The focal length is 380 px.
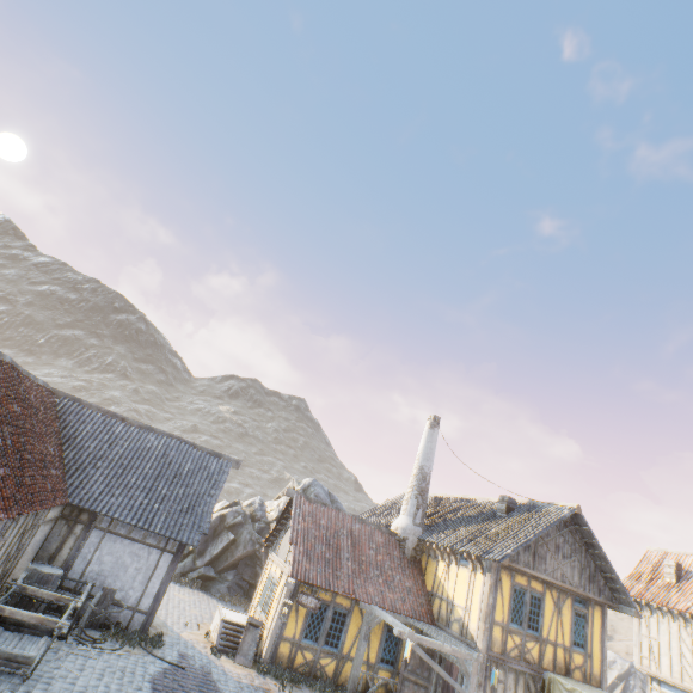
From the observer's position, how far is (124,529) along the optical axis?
12.9 metres

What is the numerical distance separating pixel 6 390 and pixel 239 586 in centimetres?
1693

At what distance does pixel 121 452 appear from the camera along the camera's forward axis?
14.0m

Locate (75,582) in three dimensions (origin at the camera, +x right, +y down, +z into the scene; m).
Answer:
(-8.61, 7.48, 12.07)

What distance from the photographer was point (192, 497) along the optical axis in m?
14.1

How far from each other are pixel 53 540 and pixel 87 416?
4.27 meters

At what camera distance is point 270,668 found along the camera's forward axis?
44.4ft

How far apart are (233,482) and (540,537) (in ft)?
197

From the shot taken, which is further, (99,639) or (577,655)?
(577,655)

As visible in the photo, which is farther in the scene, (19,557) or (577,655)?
(577,655)

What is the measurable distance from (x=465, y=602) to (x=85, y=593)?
42.8ft

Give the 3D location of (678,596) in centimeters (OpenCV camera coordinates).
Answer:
(1620, 1226, 1961)

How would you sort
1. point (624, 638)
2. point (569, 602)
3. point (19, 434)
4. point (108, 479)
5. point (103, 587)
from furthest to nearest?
1. point (624, 638)
2. point (569, 602)
3. point (108, 479)
4. point (103, 587)
5. point (19, 434)

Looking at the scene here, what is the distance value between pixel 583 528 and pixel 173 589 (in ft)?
61.4

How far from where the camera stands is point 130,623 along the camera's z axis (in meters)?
12.3

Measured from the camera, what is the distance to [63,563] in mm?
12084

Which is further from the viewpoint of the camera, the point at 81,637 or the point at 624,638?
the point at 624,638

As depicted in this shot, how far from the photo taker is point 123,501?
12770 millimetres

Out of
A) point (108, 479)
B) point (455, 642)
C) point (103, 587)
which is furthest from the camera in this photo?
point (455, 642)

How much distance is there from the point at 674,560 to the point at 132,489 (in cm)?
2639

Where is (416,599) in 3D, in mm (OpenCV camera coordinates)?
(2912, 10694, 16591)

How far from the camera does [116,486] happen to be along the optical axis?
42.5 ft

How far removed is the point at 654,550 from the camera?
2310 cm
